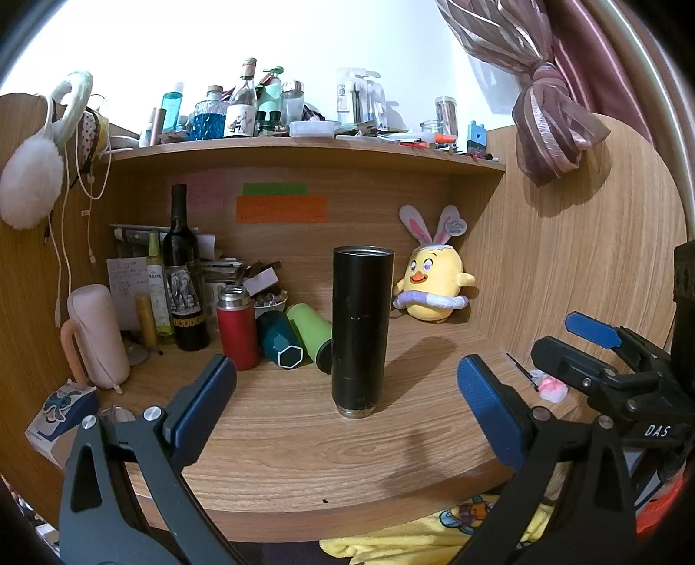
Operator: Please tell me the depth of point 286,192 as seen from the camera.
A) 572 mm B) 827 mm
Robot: A
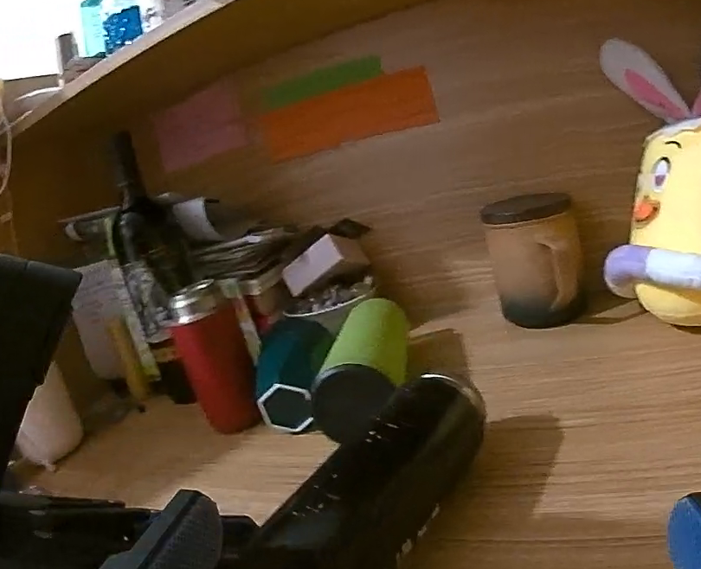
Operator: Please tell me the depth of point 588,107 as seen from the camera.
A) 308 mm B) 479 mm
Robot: B
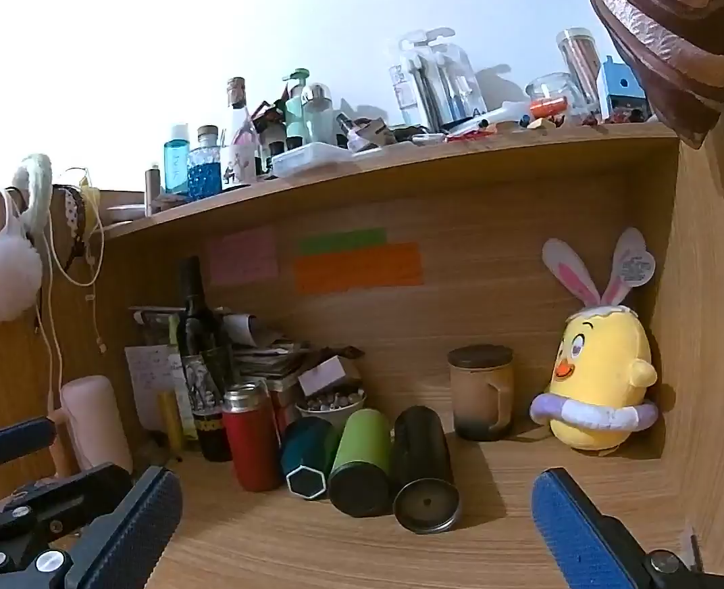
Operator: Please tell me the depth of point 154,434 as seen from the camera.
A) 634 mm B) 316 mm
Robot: A
